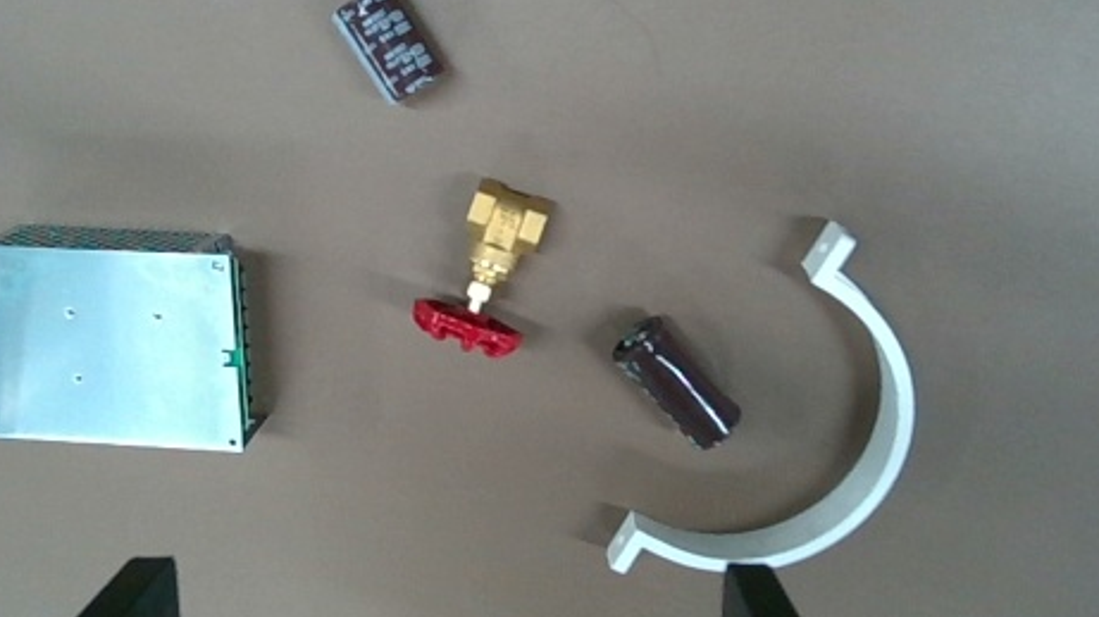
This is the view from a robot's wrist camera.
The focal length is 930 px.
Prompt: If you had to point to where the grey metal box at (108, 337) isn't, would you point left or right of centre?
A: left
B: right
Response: B

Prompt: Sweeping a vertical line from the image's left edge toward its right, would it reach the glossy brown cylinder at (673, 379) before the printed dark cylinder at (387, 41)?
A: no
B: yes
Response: A

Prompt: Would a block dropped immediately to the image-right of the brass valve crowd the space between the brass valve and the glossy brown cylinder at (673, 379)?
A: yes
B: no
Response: A

